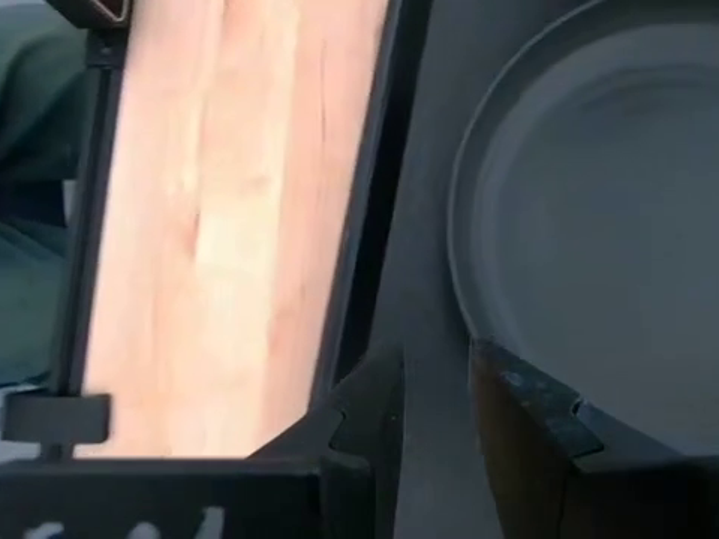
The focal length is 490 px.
From the camera, how far is pixel (63,399)?
27.8 cm
From pixel (387,508), how far is pixel (276,175)?
22.8 cm
What is the true 3D distance from pixel (385,330) to pixel (63,399)?
18.1 cm
Tell me the distance from the camera to pixel (387,508).
8.0 cm
What is the depth value of pixel (454,264)?
25.7 cm
pixel (385,330) further than 30 cm from cam
(yes/no)
no
Depth to pixel (656,220), please.
24.7 cm
